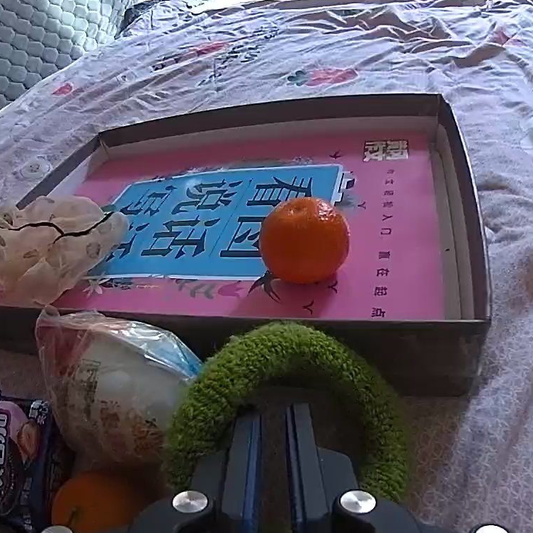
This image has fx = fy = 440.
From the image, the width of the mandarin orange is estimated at four centimetres.
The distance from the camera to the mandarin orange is eighteen centimetres.
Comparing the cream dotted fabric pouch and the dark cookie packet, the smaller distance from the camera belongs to the dark cookie packet.
